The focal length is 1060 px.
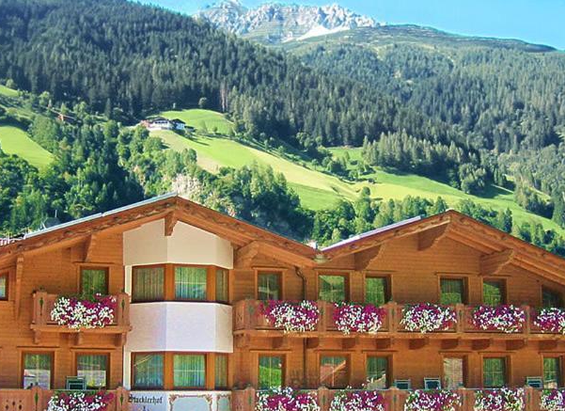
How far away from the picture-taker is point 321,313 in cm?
2889

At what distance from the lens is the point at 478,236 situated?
31.2 meters

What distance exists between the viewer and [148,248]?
28.5 meters

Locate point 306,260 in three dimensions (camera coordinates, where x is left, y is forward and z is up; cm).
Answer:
(-65, 2941, -154)

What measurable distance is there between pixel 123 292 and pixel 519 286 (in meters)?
12.6

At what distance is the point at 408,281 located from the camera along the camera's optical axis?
1238 inches

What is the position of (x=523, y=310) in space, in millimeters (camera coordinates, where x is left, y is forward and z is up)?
(-7002, 31037, -3070)

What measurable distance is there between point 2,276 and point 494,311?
45.5 feet

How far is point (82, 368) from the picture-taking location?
28.1m

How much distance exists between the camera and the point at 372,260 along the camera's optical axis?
3069 cm

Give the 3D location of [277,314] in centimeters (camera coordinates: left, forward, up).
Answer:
(13, 2828, -292)

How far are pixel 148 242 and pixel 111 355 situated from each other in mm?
3208

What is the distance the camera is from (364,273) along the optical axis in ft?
102

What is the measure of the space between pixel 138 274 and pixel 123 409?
3.76 m

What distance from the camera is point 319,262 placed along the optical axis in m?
29.5

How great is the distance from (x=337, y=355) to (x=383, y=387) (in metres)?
1.69

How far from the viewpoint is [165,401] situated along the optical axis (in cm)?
2745

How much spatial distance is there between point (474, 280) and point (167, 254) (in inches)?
386
